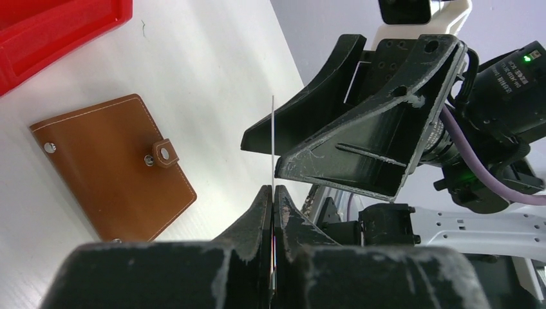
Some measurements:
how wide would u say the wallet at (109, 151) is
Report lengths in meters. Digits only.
0.078
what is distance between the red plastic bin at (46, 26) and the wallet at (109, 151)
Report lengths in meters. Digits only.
0.081
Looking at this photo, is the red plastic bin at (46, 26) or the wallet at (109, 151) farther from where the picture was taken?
wallet
